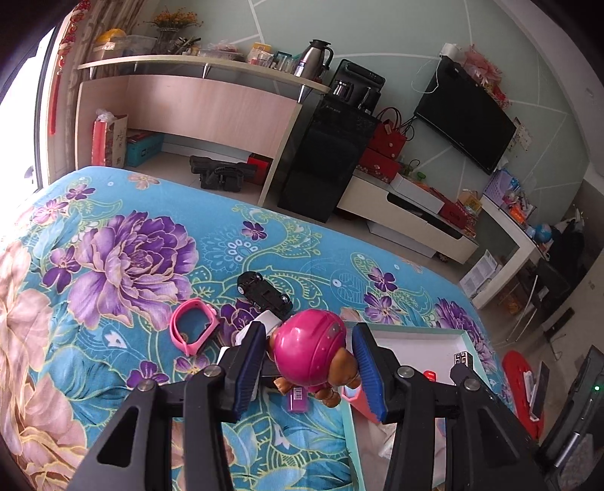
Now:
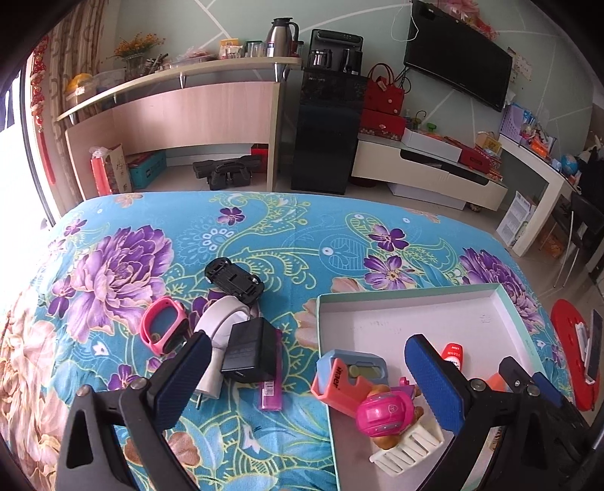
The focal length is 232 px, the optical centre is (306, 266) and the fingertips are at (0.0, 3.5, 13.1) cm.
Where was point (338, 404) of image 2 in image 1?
[362, 405]
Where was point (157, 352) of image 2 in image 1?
[189, 352]
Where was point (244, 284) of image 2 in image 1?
[276, 301]
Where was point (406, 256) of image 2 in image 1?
[395, 298]
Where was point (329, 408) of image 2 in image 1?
[352, 409]
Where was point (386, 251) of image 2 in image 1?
[381, 291]
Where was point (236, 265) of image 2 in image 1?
[267, 282]
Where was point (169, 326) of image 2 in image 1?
[201, 328]
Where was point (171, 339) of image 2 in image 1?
[205, 342]
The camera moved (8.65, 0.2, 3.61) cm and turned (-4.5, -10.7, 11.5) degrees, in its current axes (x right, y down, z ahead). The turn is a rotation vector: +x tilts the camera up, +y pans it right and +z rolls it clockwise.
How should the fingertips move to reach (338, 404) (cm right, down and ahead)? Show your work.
Same point in image 1: (362, 405)
Lens distortion: too large to triangulate
Depth by eye ≈ 14.2 cm
Right of the camera ≈ 2.3 cm
Down from the camera ≈ 9.7 cm
Offset = (right, down, depth) - fingertips = (2.3, 9.7, 14.2) - (0.0, 3.5, 13.1) = (2.3, 6.2, 1.1) cm
If I closed now, would that point be between the fingertips? no
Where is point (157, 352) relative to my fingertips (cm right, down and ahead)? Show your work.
Same point in image 1: (189, 352)
Lens distortion: too large to triangulate
Depth by eye ≈ 17.8 cm
Right of the camera ≈ -14.3 cm
Down from the camera ≈ 8.3 cm
Offset = (right, down, depth) - fingertips = (-14.3, 8.3, 17.8) - (0.0, 3.5, 13.1) = (-14.3, 4.8, 4.7) cm
If I closed now, would that point be between the fingertips? no
